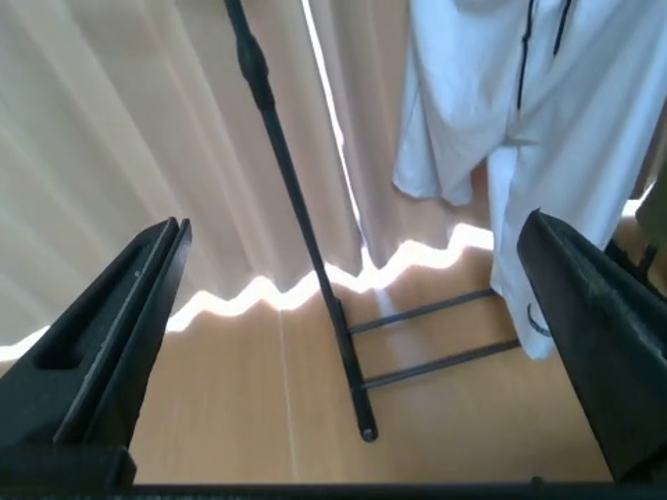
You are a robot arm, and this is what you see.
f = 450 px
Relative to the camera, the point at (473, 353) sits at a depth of 44 inches.
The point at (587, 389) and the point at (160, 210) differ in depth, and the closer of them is the point at (587, 389).
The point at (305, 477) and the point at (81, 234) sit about 31 inches from each other.
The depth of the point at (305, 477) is 40 inches.
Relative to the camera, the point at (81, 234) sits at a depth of 44 inches.
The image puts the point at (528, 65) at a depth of 23 inches.
